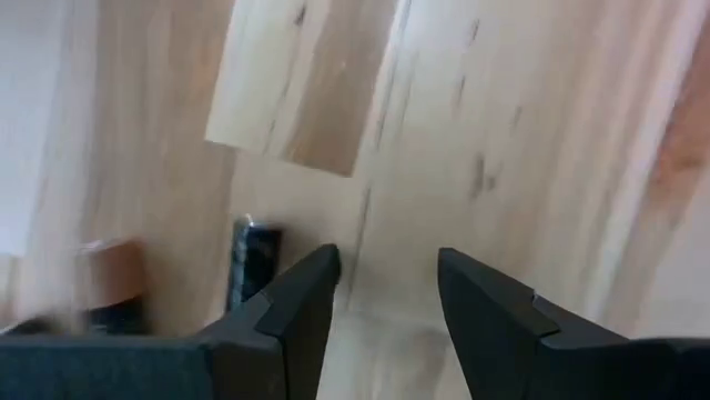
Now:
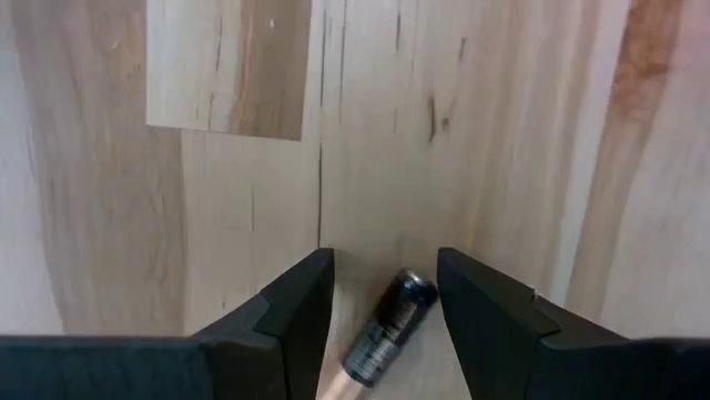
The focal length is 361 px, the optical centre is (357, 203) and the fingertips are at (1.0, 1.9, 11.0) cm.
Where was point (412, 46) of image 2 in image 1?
[471, 107]
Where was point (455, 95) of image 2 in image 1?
[503, 158]
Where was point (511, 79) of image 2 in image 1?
[558, 150]
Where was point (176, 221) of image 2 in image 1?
[216, 232]
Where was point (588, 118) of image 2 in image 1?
[625, 194]
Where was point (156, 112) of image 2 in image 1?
[217, 130]
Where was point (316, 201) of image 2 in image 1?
[357, 228]
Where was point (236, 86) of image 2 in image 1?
[298, 119]
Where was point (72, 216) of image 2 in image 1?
[113, 214]
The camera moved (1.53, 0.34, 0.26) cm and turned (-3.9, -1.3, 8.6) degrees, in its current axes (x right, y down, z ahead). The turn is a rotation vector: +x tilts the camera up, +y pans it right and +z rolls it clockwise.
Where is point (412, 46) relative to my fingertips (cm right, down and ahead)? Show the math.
Same point in image 1: (471, 107)
Lens distortion: small
Corrected for the turn = (471, 107) rotated by (3.9, 1.3, -8.6) degrees = (465, 62)
Disparity in x = 465 - 412 = 53 px
Pixels from centre = 465 - 357 = 108 px
Depth = (focal length * move right - pixels from centre * move ahead) / disparity = (361 * 1.53 - 108 * 0.26) / 53 = (552.33 - 28.08) / 53 = 524.25 / 53 = 9.9 cm
Right of the camera = (x - centre x) * depth / focal length = (412 - 357) * 9.9 / 361 = 1.5 cm
Down from the camera = (y - centre y) * depth / focal length = (46 - 203) * 9.9 / 361 = -4.3 cm
From the fingertips = (right, down, depth) - fingertips = (1.5, -4.3, 9.9) - (1.0, 1.9, 11.0) = (0.5, -6.2, -1.1) cm
Is that point where the fingertips would close? no
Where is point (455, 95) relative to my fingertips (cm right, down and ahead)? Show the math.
Same point in image 1: (503, 158)
Lens distortion: small
Corrected for the turn = (503, 158) rotated by (3.9, 1.3, -8.6) degrees = (504, 110)
Disparity in x = 504 - 455 = 49 px
Pixels from centre = 504 - 357 = 147 px
Depth = (focal length * move right - pixels from centre * move ahead) / disparity = (361 * 1.53 - 147 * 0.26) / 49 = (552.33 - 38.22) / 49 = 514.11 / 49 = 10.5 cm
Right of the camera = (x - centre x) * depth / focal length = (455 - 357) * 10.5 / 361 = 2.9 cm
Down from the camera = (y - centre y) * depth / focal length = (95 - 203) * 10.5 / 361 = -3.1 cm
From the fingertips = (right, down, depth) - fingertips = (2.9, -3.1, 10.5) - (1.0, 1.9, 11.0) = (1.9, -5.0, -0.5) cm
Is that point where the fingertips would close? no
